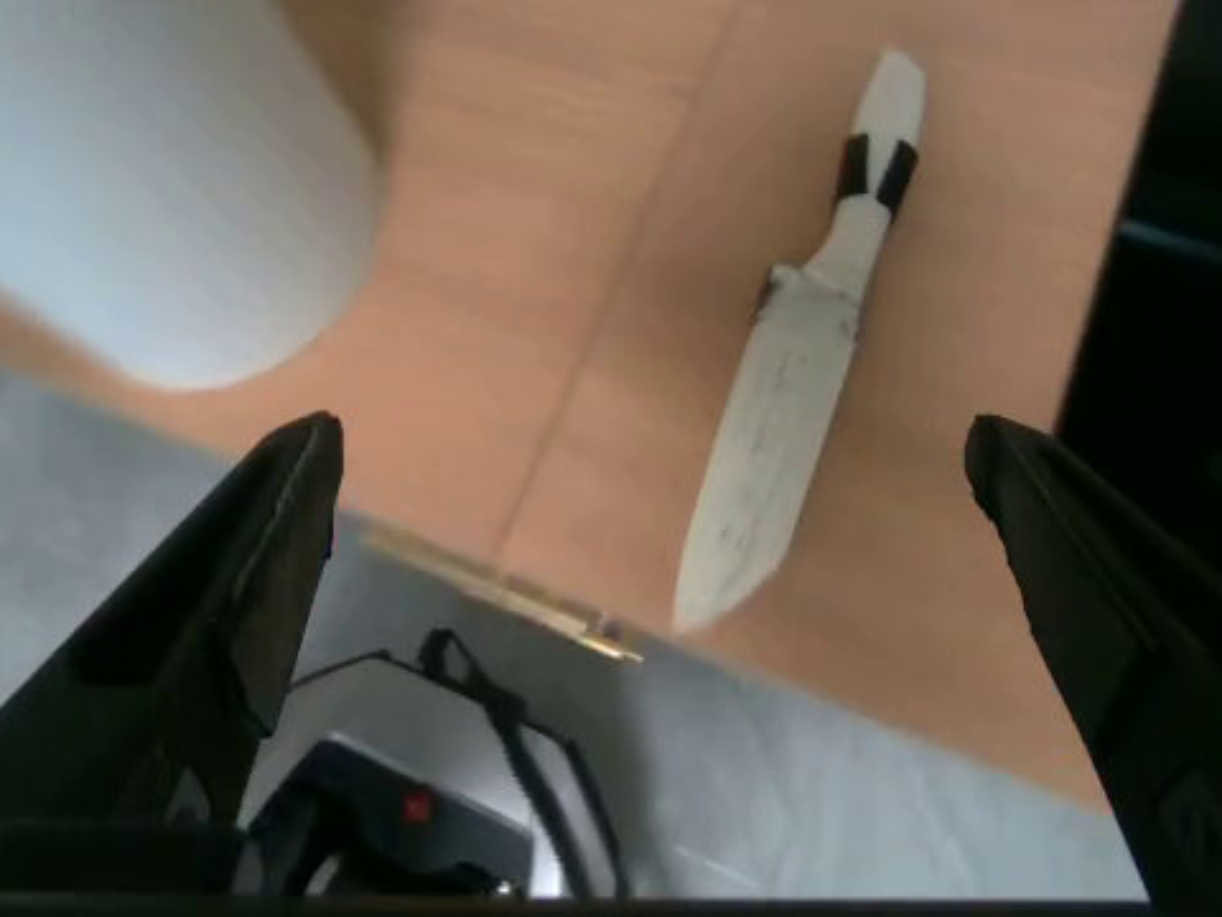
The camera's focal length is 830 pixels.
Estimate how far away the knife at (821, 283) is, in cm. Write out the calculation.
Physical size ≈ 29.1 cm
Edges: (709, 621), (898, 54)
Size in pixels = √((898 − 709)² + (621 − 54)²) = 598 px
Depth = focal length × physical size / size in pixels = 830 × 29.1 / 598 = 40.4 cm
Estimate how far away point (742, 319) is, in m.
0.393
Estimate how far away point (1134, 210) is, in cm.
38.5
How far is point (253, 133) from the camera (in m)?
0.305
